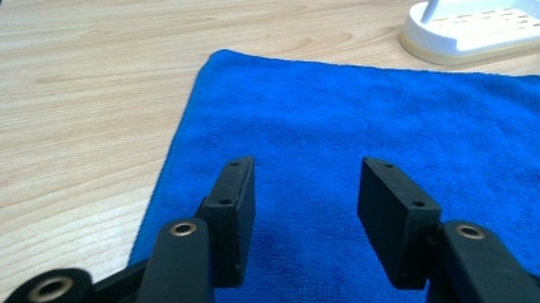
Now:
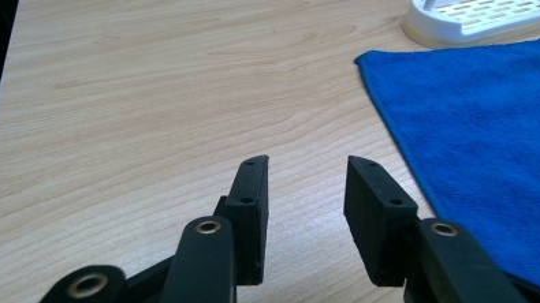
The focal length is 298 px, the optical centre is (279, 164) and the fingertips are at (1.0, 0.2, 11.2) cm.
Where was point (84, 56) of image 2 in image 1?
[70, 50]
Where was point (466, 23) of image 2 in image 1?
[463, 39]
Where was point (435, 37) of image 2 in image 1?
[430, 51]
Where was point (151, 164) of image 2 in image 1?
[132, 169]
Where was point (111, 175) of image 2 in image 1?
[89, 179]
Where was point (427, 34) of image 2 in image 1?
[422, 47]
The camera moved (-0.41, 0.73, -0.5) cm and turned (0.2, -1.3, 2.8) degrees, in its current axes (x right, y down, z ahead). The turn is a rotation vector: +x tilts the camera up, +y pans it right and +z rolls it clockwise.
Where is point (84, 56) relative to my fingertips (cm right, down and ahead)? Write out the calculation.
In image 1: (70, 50)
Lens distortion: small
With the camera's turn undone = (70, 50) rotated by (-0.2, 1.3, -2.8) degrees = (75, 63)
Shift in x = 75 − 84 = -9 px, too small to triangulate
Estimated depth ≈ 24.6 cm
Right of the camera ≈ -16.3 cm
Down from the camera ≈ -9.0 cm
Offset = (right, down, depth) − fingertips = (-16.3, -9.0, 24.6) − (1.0, 0.2, 11.2) = (-17.3, -9.2, 13.4) cm
Would the fingertips close on that exact spot? no
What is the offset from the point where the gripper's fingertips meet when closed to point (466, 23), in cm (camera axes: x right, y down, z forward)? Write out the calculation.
In image 1: (463, 39)
Lens distortion: small
With the camera's turn undone = (463, 39) rotated by (-0.2, 1.3, -2.8) degrees = (466, 29)
Shift in y = 29 − 23 = 6 px, too small to triangulate
Estimated depth ≈ 26.7 cm
Right of the camera ≈ 17.0 cm
Down from the camera ≈ -12.8 cm
Offset = (right, down, depth) − fingertips = (17.0, -12.8, 26.7) − (1.0, 0.2, 11.2) = (16.0, -13.0, 15.5) cm
Would the fingertips close on that exact spot? no
